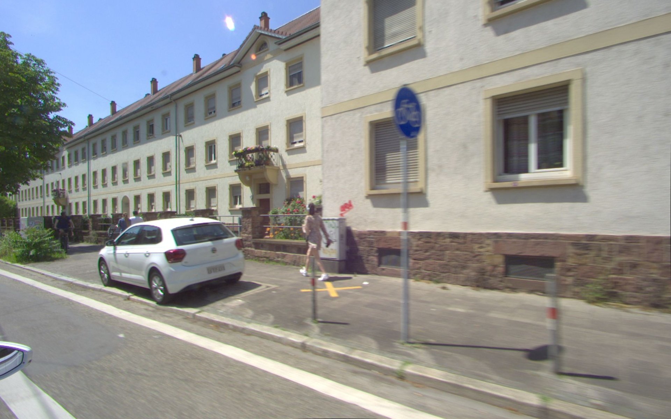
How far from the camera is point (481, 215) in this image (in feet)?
21.3

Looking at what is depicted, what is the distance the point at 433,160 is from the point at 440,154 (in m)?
0.18

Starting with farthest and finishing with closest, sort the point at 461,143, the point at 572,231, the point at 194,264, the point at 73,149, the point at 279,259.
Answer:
the point at 73,149
the point at 279,259
the point at 461,143
the point at 194,264
the point at 572,231

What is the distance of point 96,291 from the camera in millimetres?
7483

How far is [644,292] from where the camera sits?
4946 mm

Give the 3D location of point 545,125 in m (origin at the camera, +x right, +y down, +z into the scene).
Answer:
(3.84, -1.60, 6.27)

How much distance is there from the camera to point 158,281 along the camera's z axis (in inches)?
246

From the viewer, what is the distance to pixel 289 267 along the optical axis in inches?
364

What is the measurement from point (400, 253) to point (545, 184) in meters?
3.06

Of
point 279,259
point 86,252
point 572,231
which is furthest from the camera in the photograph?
point 86,252

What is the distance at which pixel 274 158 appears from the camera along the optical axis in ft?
62.1

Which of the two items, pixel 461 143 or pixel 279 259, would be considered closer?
pixel 461 143

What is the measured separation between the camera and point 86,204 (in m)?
39.9

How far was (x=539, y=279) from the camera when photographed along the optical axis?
585 cm

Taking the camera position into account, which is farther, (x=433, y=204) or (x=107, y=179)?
(x=107, y=179)

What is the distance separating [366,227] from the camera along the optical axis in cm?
809

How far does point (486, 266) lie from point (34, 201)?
7138 centimetres

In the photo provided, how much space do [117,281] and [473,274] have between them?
7.90m

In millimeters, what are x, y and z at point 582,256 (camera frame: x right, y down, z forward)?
(3915, 615, 5456)

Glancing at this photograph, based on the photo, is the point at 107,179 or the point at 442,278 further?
the point at 107,179

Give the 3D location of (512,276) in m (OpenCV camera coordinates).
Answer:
(3.15, 1.05, 6.13)

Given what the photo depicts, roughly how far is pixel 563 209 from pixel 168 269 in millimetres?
6772

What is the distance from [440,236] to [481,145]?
1.85 metres
